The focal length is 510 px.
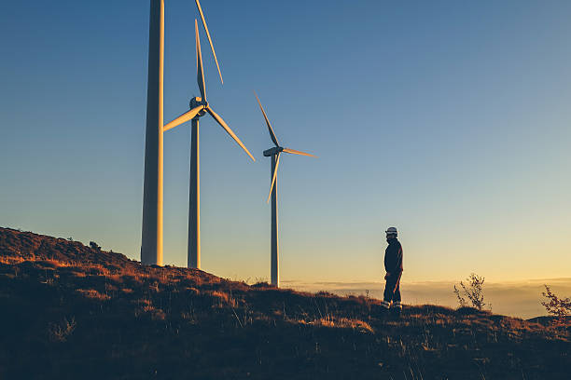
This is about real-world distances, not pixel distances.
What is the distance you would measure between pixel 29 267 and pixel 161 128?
11.9 metres

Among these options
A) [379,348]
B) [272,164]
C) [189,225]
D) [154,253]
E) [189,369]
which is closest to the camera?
[189,369]

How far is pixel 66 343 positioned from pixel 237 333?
457cm

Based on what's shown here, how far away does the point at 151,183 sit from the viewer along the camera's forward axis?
29156 mm

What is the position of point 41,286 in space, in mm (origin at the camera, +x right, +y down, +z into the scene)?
(-8514, 3370, 17922)

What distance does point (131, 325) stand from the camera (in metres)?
15.3

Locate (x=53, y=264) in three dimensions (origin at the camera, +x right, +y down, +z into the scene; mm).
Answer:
(-9811, 3178, 21734)

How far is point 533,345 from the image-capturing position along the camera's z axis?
16.6m

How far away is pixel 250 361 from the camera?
13.0 metres

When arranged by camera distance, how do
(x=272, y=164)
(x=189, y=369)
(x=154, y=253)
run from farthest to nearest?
(x=272, y=164), (x=154, y=253), (x=189, y=369)

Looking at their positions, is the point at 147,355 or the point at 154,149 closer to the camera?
the point at 147,355

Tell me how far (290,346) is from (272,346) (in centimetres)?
51

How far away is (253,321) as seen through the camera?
53.2ft

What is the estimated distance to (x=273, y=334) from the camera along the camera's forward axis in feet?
49.5

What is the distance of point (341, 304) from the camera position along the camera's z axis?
21.5 m

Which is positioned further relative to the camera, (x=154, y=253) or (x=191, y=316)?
(x=154, y=253)

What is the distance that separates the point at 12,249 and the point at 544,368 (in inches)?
1108

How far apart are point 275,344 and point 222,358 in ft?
6.16

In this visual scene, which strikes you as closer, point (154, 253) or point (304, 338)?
point (304, 338)

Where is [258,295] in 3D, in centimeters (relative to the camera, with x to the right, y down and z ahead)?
(-110, 439, 2128)

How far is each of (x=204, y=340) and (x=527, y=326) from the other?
13.5 meters

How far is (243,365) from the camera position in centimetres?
1280

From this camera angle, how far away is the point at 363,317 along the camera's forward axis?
1930 centimetres
